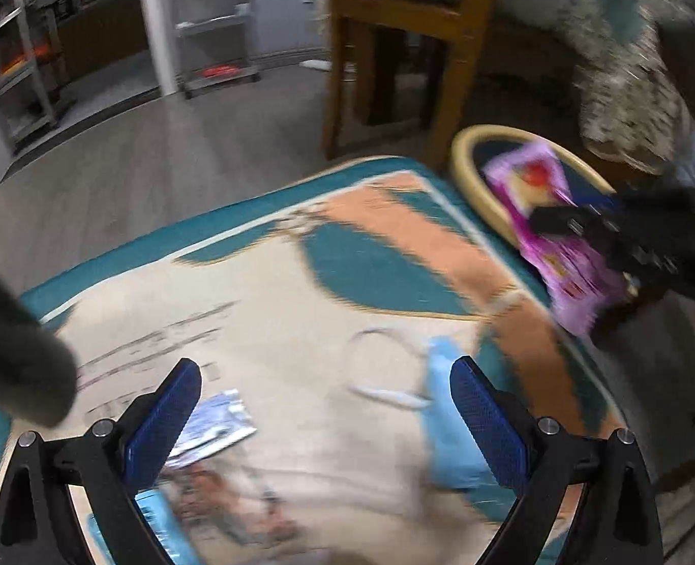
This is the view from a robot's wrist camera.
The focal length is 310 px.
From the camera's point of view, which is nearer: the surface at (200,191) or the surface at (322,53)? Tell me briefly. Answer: The surface at (200,191), it seems.
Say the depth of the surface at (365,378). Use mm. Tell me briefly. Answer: Somewhere near 190 mm.
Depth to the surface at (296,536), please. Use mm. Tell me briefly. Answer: About 129 mm.
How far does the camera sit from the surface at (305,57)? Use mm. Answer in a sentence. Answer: The depth is 1296 mm.
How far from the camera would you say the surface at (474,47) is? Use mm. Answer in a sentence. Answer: The depth is 302 mm.
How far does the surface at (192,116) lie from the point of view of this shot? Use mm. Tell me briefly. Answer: Maybe 913 mm.
